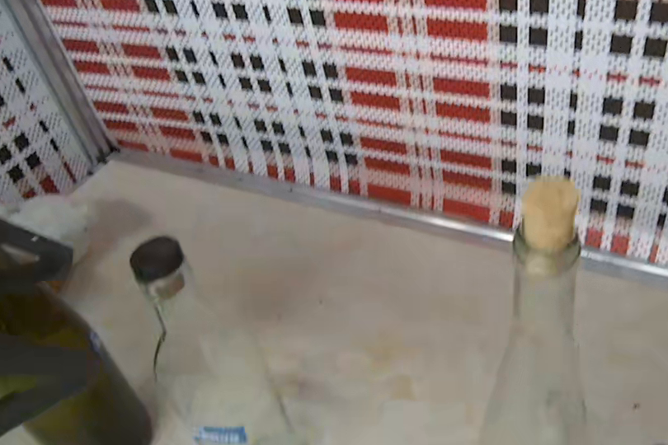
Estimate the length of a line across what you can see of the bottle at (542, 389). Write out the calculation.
Real span: about 4.8 cm
Endpoints: (493, 388), (581, 391)
Apparent span = sqrt((581 - 493)^2 + (391 - 388)^2) = 88 px
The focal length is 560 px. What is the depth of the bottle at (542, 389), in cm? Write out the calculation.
Depth = focal length * real span / apparent span = 560 * 4.8 / 88 = 30.5 cm
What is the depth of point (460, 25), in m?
0.58
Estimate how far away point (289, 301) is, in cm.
64.3
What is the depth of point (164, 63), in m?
0.79
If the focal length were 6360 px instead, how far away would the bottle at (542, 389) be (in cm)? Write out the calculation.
Depth = focal length * real span / apparent span = 6360 * 4.8 / 88 = 346.9 cm
